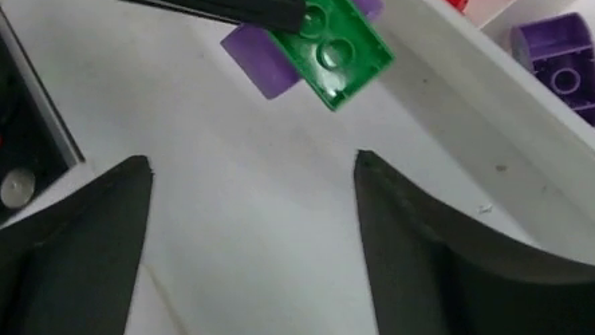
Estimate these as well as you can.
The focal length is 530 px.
> If someone pokes the left side of the purple printed lego at x=555, y=48 from the camera's perspective, does it slide closer or farther with respect to the green lego at x=338, y=52?
farther
> Sweeping the purple printed lego at x=555, y=48 farther from the green lego at x=338, y=52: fingers go on which side of the purple printed lego at x=555, y=48, right or left, in the camera view?
left
